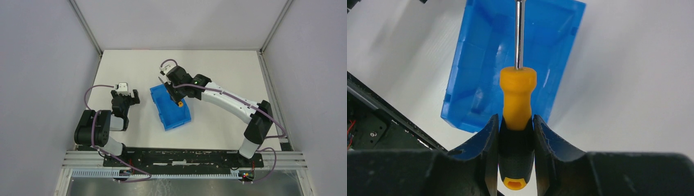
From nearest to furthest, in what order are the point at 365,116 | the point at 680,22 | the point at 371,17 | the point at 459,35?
the point at 459,35 → the point at 680,22 → the point at 371,17 → the point at 365,116

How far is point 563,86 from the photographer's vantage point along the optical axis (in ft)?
1.161

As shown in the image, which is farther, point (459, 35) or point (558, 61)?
point (558, 61)

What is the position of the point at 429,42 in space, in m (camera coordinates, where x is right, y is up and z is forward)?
(-0.182, 0.113, 0.355)

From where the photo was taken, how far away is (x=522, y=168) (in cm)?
13.3

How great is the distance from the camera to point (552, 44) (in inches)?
13.32

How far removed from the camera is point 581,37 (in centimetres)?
33.8

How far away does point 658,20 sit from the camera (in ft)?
1.067

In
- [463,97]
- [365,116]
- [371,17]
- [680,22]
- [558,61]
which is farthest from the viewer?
[365,116]

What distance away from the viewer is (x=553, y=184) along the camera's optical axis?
62 mm

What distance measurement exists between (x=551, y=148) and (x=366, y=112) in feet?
1.488

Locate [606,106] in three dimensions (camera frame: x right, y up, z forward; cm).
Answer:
(17.6, -1.5, 35.5)

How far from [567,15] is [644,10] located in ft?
0.585

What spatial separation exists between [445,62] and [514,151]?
298 millimetres

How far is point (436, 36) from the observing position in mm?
352

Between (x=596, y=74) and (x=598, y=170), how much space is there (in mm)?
348

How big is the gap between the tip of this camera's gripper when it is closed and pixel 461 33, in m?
0.169

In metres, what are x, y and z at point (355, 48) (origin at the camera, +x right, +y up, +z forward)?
(-0.341, 0.105, 0.366)

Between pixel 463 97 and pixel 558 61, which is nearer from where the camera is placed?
pixel 558 61

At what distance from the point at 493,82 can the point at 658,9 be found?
33.6 cm

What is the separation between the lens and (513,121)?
4.85 inches

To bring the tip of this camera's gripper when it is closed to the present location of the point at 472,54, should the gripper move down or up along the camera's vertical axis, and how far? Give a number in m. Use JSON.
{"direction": "up", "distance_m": 0.090}

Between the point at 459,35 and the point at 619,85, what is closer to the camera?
the point at 459,35

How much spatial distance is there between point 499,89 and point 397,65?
221mm

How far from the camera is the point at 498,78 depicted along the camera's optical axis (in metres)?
0.354

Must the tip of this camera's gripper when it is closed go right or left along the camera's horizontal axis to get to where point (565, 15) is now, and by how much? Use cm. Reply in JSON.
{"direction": "right", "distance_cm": 6.9}

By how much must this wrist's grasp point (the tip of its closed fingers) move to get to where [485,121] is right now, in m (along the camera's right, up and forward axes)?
(-0.066, -0.028, 0.199)
